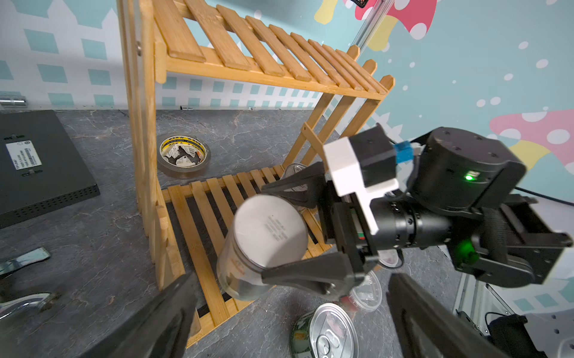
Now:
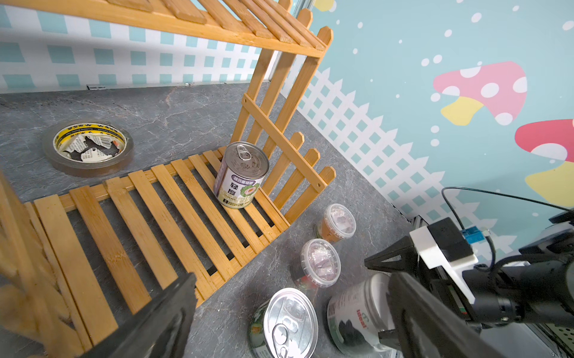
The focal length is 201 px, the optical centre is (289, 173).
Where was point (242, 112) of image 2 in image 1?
[300, 137]
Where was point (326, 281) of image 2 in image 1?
[368, 306]
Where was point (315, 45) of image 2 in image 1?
[379, 90]
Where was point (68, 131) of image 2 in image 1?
[168, 140]
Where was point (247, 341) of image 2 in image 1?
[289, 346]
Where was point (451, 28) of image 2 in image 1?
[512, 73]
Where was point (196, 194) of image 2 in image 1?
hidden
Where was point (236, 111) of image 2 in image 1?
[289, 135]
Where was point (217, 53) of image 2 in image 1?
hidden
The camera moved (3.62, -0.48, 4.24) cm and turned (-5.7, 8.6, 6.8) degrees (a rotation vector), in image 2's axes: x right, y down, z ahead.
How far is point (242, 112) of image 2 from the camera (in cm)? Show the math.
In image 1: (300, 137)
Lens distortion: small
Without the rotation = (300, 137) rotated by (5.7, -8.6, -6.8) degrees = (264, 116)
Shift in x = 264 - 242 = 22 px
Pixels from centre = 264 - 289 = -25 px
Depth = (focal length · move right - pixels from centre · move ahead) / shift = (201 · 3.62 - (-25) · 4.24) / 22 = (727.62 - (-106)) / 22 = 833.62 / 22 = 37.9 cm
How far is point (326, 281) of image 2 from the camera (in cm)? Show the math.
In image 1: (368, 306)
Lens distortion: small, but non-square pixels can throw off triangulation
Estimated depth ≈ 30.0 cm
